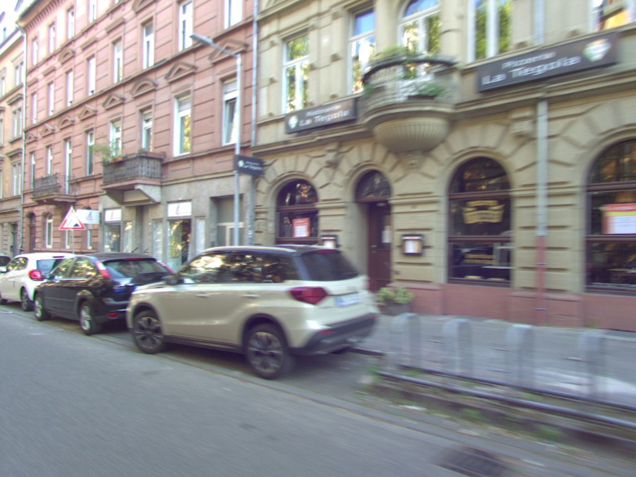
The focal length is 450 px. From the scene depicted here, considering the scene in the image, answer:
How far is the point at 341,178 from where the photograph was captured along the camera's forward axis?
11.4m

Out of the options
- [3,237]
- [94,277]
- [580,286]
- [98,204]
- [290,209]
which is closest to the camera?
[580,286]

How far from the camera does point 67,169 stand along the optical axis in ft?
79.6

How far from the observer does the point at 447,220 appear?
32.3 feet

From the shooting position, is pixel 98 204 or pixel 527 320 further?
pixel 98 204

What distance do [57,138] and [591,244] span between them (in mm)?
26038

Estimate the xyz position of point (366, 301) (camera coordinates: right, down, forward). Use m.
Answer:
(0.66, 0.81, 6.00)

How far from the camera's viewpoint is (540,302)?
8.16 meters

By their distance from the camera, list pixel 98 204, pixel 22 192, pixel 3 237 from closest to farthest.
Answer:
pixel 98 204, pixel 22 192, pixel 3 237

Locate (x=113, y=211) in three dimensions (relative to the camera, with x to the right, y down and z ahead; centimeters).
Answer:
(-900, -115, 2001)

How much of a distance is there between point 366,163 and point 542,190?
415 centimetres

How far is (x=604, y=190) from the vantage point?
26.1 ft

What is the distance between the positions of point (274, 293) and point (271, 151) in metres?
8.34

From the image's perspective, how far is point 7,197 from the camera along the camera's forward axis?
30489mm

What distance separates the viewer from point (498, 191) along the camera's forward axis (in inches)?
431

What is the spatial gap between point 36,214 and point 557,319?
2783 cm

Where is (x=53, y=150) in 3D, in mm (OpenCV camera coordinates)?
(-14568, -4732, 25129)

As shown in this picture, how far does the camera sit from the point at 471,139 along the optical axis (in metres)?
9.12

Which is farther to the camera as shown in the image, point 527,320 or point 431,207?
point 431,207

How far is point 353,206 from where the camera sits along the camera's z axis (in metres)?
11.5

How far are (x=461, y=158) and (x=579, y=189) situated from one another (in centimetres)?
237

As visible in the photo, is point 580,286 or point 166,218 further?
point 166,218

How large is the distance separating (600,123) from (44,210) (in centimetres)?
2730
